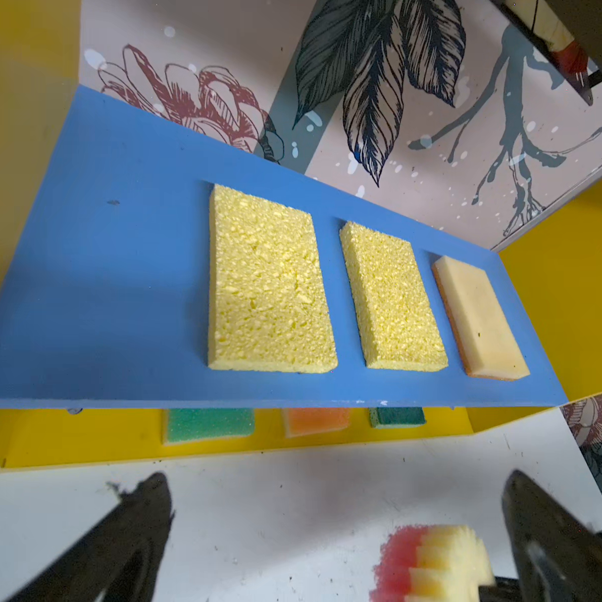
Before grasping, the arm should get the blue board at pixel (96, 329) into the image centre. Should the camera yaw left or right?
Left
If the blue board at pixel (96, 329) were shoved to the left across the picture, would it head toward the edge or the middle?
The edge
